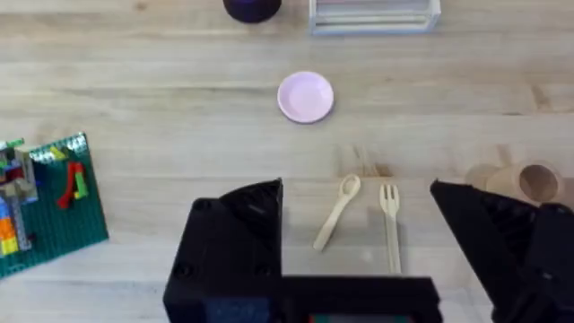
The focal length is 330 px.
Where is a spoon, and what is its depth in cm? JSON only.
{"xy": [350, 187], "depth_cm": 43.5}
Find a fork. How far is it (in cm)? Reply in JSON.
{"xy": [389, 198], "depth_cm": 43.2}
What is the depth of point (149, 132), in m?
0.468
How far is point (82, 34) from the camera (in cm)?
51.7
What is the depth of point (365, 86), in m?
0.475
